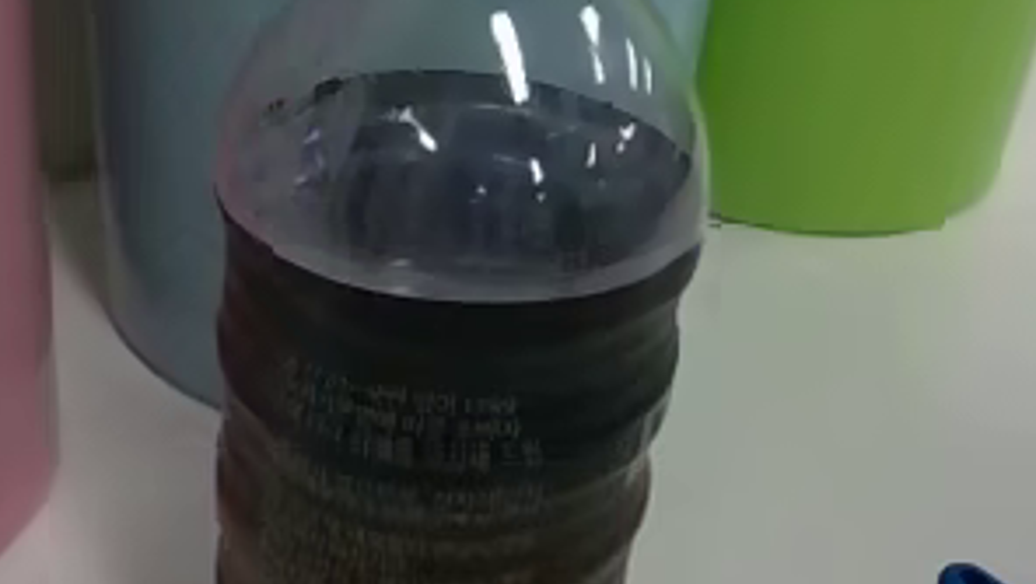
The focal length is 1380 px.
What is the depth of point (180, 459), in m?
0.324
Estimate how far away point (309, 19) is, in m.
0.180
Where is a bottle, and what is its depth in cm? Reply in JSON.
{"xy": [467, 211], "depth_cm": 16.6}
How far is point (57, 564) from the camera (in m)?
0.292
